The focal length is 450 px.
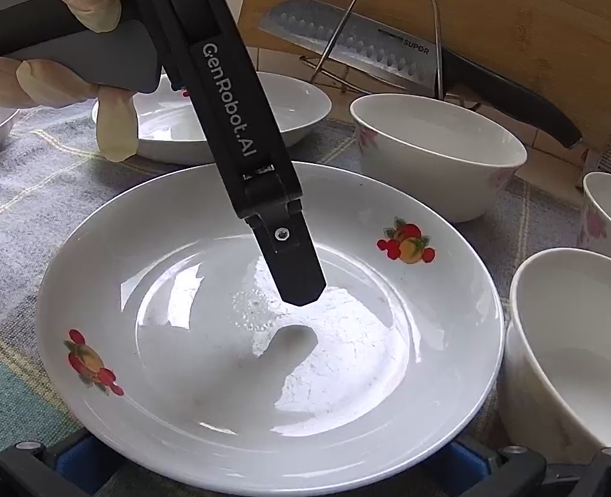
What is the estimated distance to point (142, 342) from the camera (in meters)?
0.156

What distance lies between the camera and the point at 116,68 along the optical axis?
0.159 metres

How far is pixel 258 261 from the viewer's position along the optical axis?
0.643ft

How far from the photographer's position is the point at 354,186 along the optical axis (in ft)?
0.696

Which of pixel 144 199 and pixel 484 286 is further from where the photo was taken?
pixel 144 199

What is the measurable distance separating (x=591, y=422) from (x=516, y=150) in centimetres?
17.1

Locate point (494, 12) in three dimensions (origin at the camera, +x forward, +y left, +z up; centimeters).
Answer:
(32.4, -16.1, 20.6)

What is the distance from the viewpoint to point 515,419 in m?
0.129

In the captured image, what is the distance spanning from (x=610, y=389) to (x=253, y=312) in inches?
6.44

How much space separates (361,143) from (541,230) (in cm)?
14.3

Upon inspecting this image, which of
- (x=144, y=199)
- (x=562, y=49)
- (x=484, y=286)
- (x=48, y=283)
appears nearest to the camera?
(x=48, y=283)

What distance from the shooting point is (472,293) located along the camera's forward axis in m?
0.164

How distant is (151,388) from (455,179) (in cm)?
18.0

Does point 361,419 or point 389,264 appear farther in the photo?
point 389,264

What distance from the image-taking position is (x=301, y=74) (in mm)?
504

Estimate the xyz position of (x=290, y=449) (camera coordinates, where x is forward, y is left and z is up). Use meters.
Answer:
(0.127, 0.004, -0.061)

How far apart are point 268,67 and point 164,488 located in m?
0.495

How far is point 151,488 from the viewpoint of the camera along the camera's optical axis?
0.411ft

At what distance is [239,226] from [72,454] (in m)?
0.135

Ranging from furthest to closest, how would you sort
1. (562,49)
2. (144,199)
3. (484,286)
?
(562,49) → (144,199) → (484,286)

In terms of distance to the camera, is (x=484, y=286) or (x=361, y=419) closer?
(x=361, y=419)

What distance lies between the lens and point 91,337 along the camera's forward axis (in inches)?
5.59

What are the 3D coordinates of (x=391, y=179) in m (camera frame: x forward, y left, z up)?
(0.250, -0.048, 0.040)
